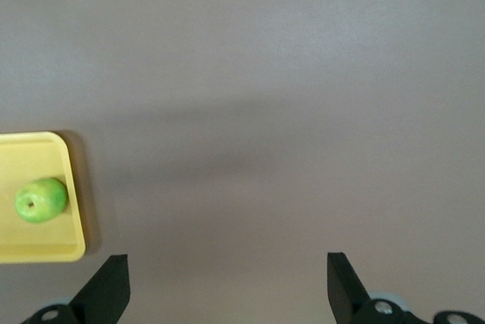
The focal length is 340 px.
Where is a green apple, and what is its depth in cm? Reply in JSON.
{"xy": [42, 198], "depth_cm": 61.0}
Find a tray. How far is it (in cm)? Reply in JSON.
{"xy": [5, 161], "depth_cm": 66.8}
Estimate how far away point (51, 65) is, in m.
0.620
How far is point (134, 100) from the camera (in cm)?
62.2
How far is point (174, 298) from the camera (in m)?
0.712
